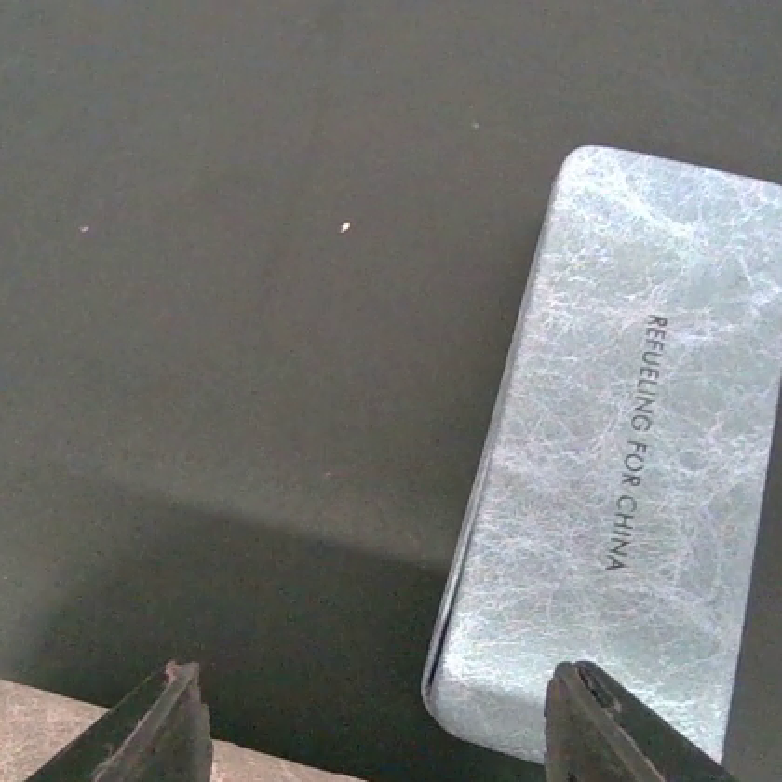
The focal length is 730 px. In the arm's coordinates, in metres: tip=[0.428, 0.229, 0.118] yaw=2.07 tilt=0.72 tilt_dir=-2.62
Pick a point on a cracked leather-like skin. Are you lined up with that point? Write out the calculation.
Cracked leather-like skin: pixel (611, 531)
Going straight down, the gripper lands at: (385, 675)
Gap right in the picture: about 0.054 m
Gap up in the picture: about 0.033 m
Picture right, in the arm's axes = (cos(yaw), sin(yaw)) = (cos(2.07), sin(2.07)) = (-0.479, 0.878)
Picture up, in the arm's axes = (-sin(yaw), cos(yaw)) = (-0.878, -0.479)
Move = gap right * picture right + gap up * picture up = 0.054 * (-0.479, 0.878) + 0.033 * (-0.878, -0.479) = (-0.055, 0.032) m
New position = tip + move = (0.428, 0.229) + (-0.055, 0.032) = (0.373, 0.261) m
Distance to move = sqrt((-0.055)^2 + 0.032^2) = 0.064 m
Lined up (within 0.02 m)? 0.064 >= 0.02, so no
